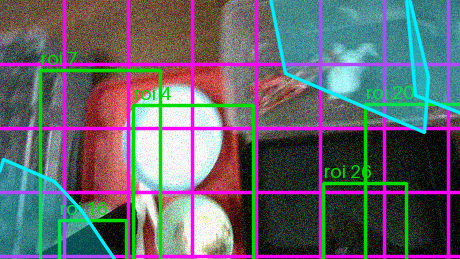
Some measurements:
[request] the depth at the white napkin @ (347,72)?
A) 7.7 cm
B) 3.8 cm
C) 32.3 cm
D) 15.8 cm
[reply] C
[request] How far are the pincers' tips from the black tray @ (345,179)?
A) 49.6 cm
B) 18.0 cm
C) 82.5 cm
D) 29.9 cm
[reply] D
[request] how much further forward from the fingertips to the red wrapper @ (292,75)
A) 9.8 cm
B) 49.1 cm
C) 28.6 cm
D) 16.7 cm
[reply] C
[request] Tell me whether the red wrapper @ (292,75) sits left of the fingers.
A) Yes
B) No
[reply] B
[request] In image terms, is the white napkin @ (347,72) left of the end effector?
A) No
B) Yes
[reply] A
